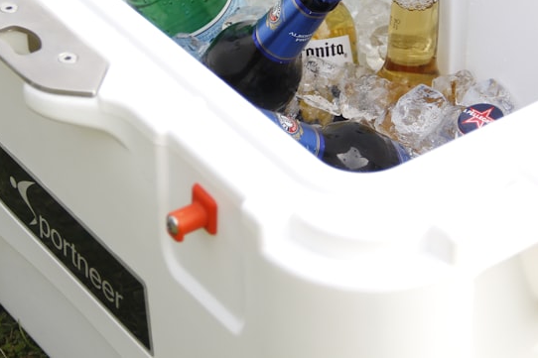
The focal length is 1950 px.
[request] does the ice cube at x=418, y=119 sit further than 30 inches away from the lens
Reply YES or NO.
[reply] YES
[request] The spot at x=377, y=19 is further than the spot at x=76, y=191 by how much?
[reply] Around 6.6 inches
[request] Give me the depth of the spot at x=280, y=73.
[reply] Around 42.8 inches
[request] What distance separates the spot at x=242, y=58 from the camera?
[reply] Around 42.8 inches
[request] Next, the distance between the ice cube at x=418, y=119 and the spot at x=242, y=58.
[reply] Around 4.1 inches
